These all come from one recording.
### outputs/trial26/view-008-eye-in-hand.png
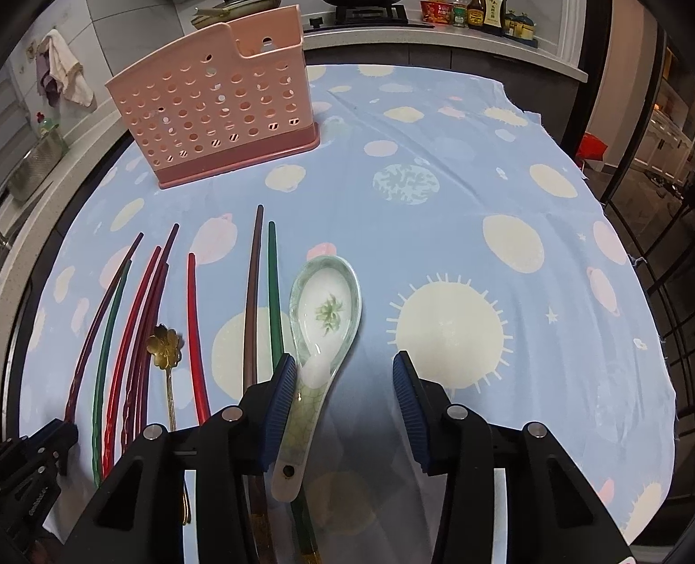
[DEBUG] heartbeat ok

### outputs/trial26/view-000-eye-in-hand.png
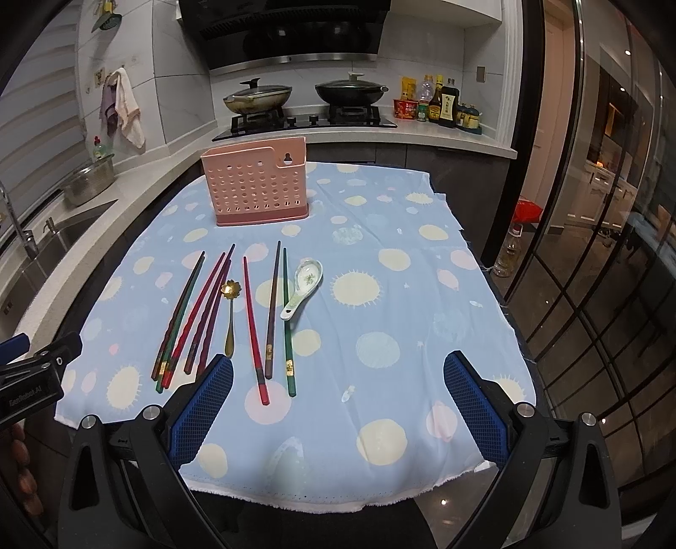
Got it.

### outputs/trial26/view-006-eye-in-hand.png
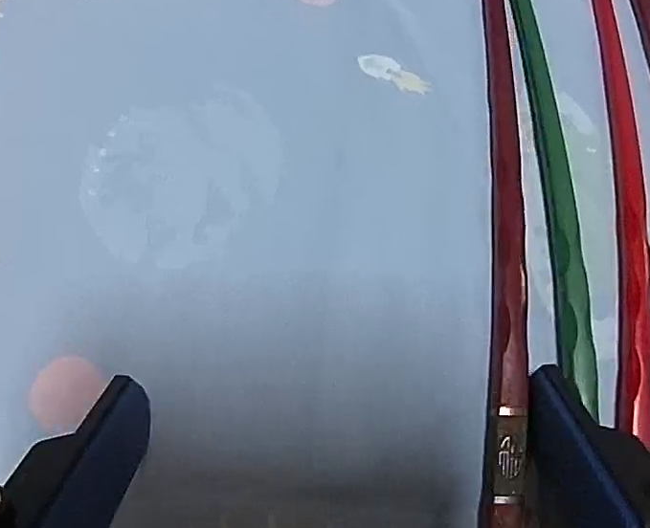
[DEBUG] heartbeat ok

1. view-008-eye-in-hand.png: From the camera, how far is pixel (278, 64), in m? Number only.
0.167
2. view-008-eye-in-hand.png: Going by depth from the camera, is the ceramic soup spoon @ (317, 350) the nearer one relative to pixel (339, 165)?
Yes.
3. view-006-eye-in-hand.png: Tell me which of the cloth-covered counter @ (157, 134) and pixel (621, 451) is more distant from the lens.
cloth-covered counter @ (157, 134)
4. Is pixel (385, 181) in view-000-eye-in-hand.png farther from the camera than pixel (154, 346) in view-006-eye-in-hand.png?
Yes.
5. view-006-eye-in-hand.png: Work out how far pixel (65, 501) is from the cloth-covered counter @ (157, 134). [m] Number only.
0.098
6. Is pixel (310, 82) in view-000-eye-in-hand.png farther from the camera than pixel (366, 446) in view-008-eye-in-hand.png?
Yes.
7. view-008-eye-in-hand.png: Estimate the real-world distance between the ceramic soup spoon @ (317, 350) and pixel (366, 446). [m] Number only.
0.054
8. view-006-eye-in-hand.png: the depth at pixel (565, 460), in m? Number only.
0.095
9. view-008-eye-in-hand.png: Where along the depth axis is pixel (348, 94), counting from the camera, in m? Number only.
0.321
